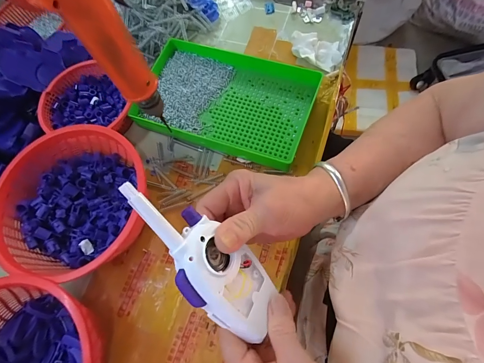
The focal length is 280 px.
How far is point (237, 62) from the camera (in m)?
0.389
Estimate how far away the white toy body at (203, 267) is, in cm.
22.7
